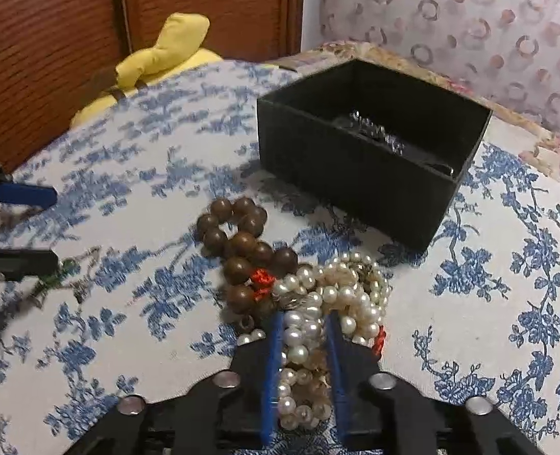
camera depth of the point at (x=492, y=76) = 1.444 m
depth to the point at (x=173, y=305) = 0.154 m
distance from camera to the point at (x=96, y=121) = 0.308 m
